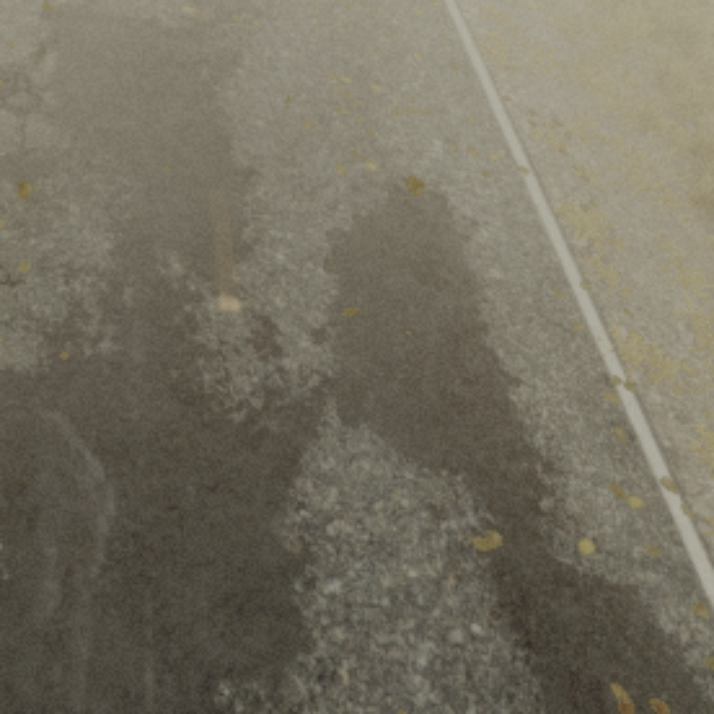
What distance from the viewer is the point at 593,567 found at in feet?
21.8

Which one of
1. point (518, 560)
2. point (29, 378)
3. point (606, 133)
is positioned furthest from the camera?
point (606, 133)

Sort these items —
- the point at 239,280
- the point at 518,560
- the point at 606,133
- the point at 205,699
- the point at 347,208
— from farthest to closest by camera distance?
the point at 606,133 → the point at 347,208 → the point at 239,280 → the point at 518,560 → the point at 205,699

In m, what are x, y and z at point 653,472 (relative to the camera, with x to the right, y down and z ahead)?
(2.34, 0.96, 7.57)

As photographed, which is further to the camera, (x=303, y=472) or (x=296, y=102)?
(x=296, y=102)

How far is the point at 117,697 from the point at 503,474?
3.47 m

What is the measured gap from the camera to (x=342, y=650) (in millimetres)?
5402

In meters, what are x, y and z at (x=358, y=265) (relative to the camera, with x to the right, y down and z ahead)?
(-0.05, -0.84, 7.73)

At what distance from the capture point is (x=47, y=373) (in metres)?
5.82

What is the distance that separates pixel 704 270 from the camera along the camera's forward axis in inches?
394

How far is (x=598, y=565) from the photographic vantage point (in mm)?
6682

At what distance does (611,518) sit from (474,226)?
10.5ft

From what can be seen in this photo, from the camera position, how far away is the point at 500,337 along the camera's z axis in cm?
786

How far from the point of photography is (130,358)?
617cm

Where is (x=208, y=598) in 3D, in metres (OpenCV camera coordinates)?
(-0.98, 1.56, 5.25)

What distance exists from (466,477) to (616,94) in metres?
7.03

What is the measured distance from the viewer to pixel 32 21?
839cm

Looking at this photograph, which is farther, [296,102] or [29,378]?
[296,102]

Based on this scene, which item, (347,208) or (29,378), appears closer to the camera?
(29,378)

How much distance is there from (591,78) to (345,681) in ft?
30.2

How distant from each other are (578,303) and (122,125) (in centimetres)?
473

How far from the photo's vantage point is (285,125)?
8672 millimetres

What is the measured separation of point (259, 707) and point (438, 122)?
22.6 feet
